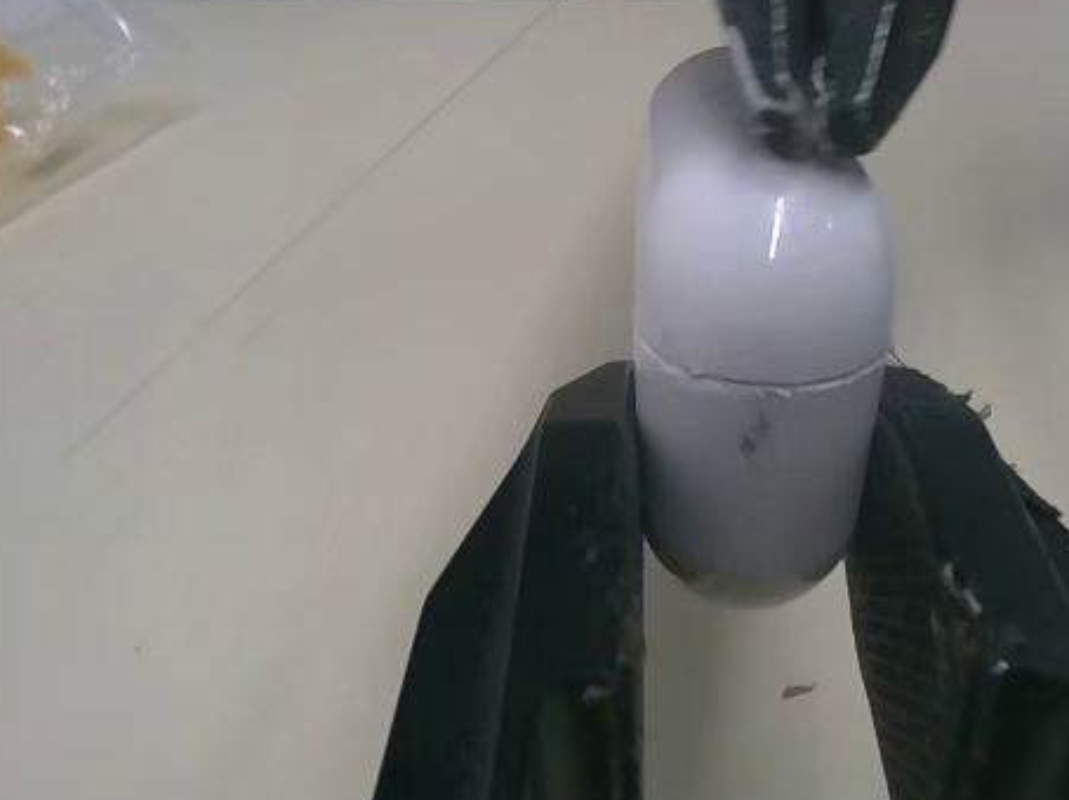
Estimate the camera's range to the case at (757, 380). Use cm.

The camera is 6.7 centimeters from the case at (757, 380).

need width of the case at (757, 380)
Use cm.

2.0 centimeters or so.

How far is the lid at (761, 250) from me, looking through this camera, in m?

I'd estimate 0.066 meters.

